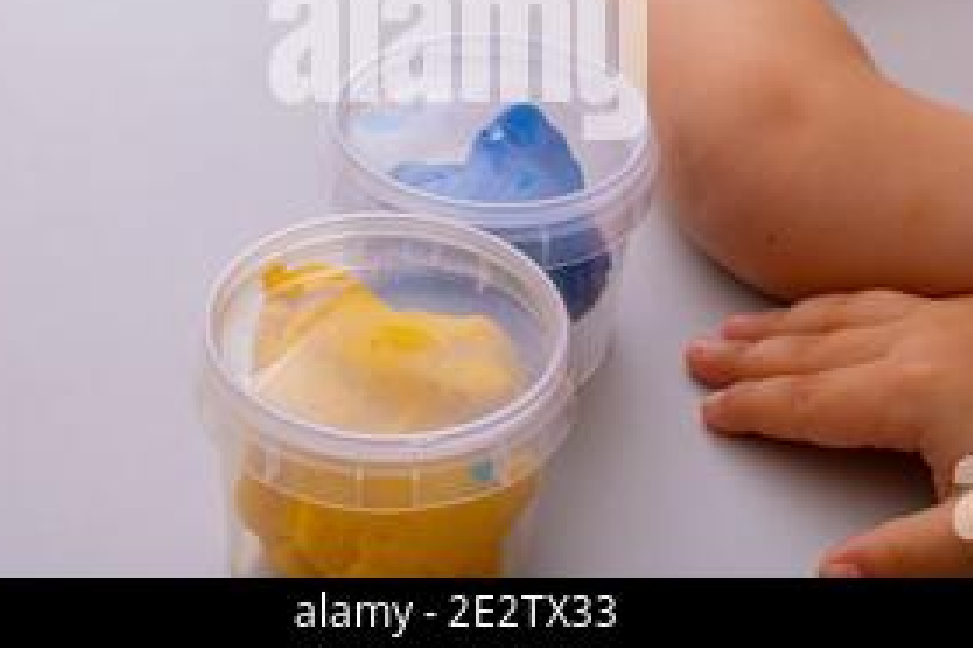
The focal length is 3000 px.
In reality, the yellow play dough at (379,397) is 6 cm wide.
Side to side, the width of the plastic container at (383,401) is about 8 cm.
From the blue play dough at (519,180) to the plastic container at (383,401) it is 8 cm.
